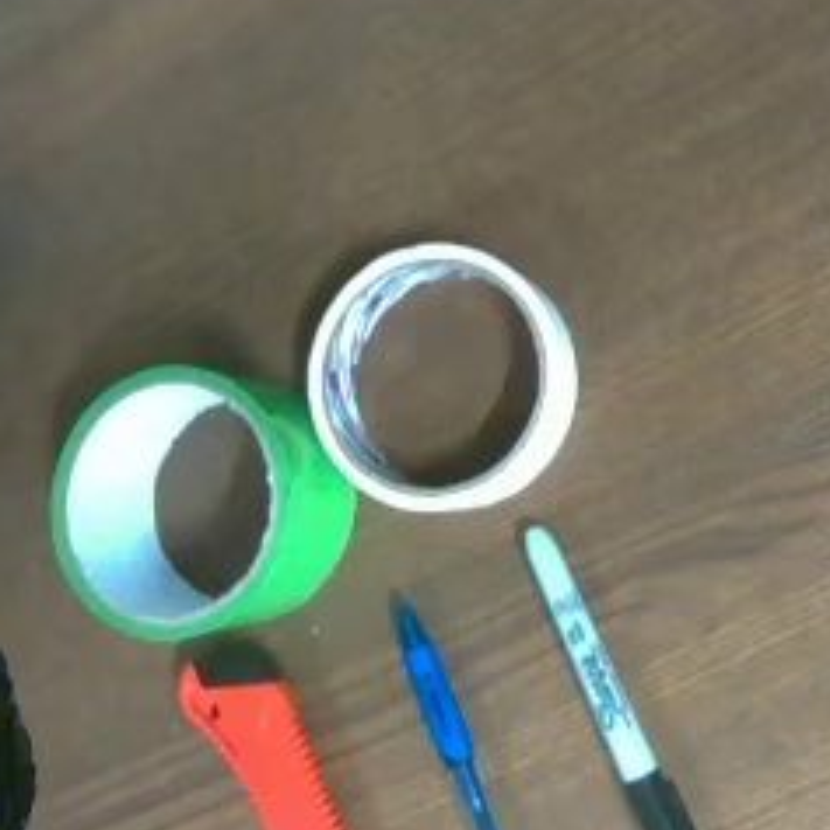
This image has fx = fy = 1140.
Q1. If the white tape roll @ column 439, row 260 were in the middle of the frame, which direction, left or right, would the camera turn to put the green tape roll @ column 131, row 586 there instead?
A1. left

Q2. Which direction word would guide someone correctly about where the white tape roll @ column 439, row 260 is relative to the green tape roll @ column 131, row 586, right or left?
A2. right

